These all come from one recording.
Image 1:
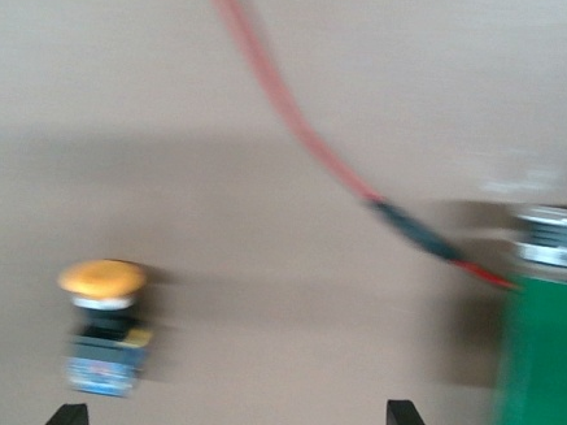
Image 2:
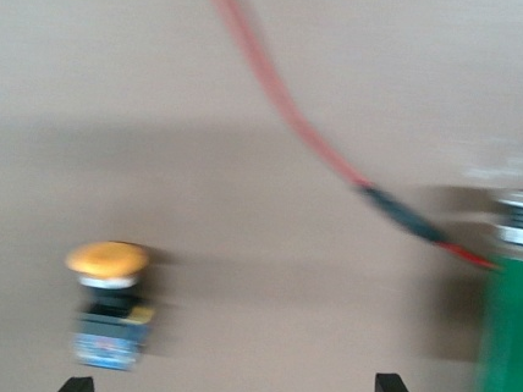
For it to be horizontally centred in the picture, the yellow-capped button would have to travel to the right.
